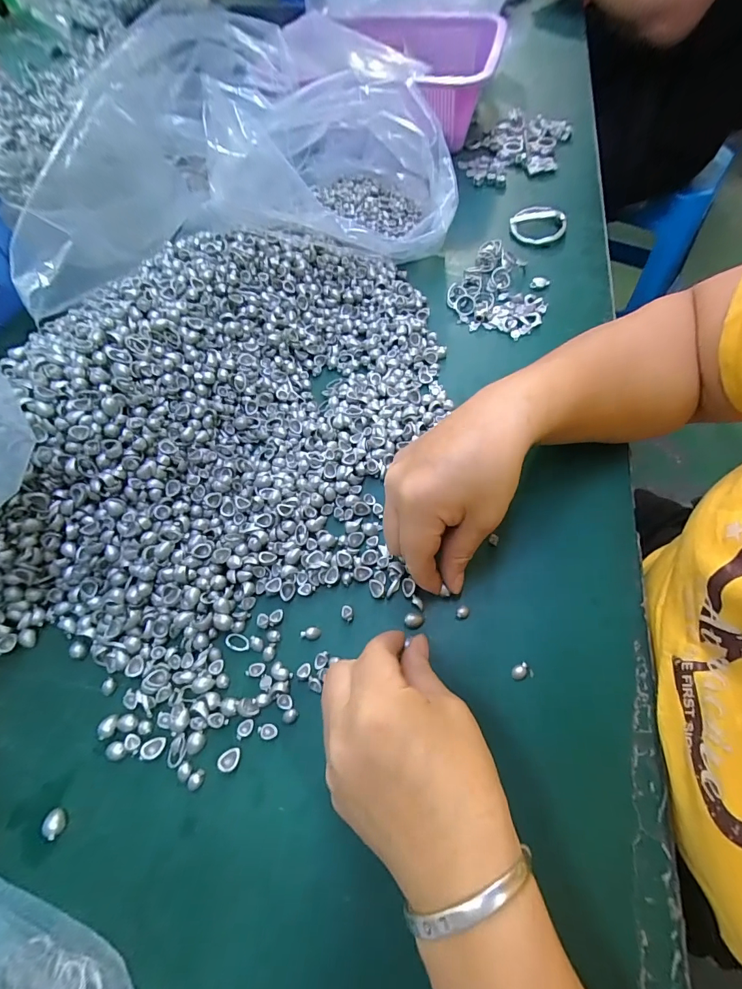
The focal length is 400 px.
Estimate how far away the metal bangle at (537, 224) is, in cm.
45.3
